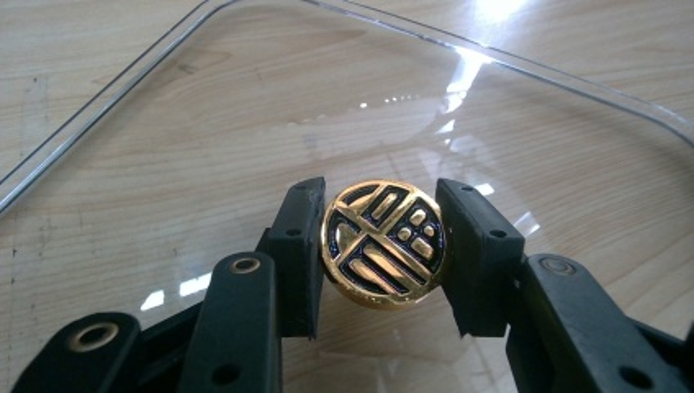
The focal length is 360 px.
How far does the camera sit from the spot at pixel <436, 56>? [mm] It's roughly 188 mm from the lens.
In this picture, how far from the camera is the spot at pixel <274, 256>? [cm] That's 7.5 cm.
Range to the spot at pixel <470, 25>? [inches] It's roughly 8.1 in from the lens.
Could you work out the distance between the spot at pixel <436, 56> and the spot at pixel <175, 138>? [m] It comes to 0.135 m.
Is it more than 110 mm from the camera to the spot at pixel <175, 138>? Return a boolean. True
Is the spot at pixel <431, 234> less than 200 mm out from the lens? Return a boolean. True
